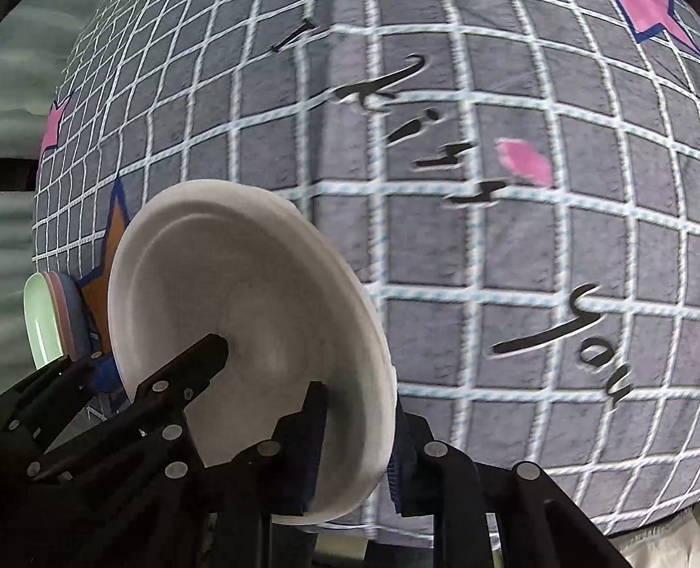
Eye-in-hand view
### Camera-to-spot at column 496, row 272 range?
~133 mm

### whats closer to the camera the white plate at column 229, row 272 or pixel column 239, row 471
pixel column 239, row 471

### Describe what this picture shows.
A black robotic gripper is at a tilted white bowl above a grey grid-patterned surface printed with stars and black lettering, with some small coloured dishes at the left.

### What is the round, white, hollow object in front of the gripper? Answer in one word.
Bowl

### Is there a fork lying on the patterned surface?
No, there is no fork on the patterned surface.

